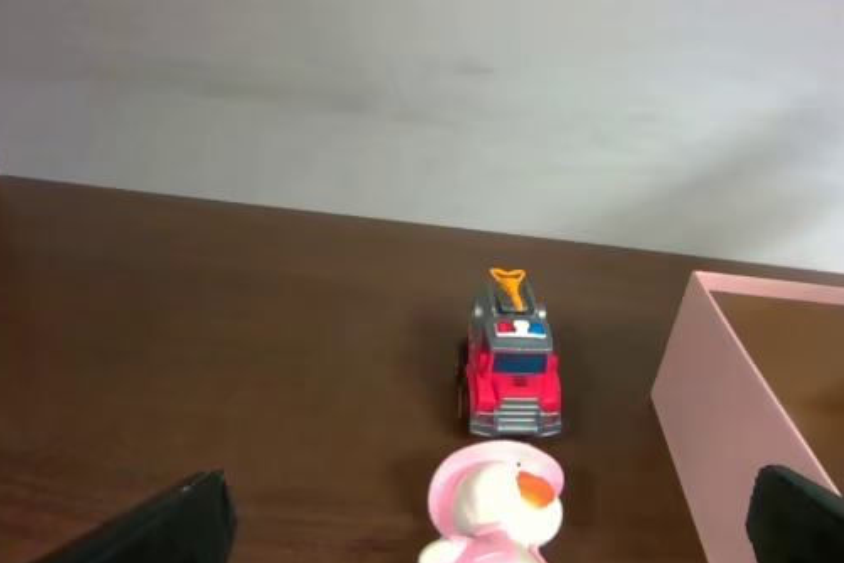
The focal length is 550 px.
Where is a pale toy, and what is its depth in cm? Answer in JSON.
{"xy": [499, 479], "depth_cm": 25.2}
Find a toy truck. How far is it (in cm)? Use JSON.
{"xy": [506, 361], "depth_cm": 31.4}
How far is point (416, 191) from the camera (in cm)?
61.1
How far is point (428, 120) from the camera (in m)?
0.572
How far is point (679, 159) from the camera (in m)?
0.584
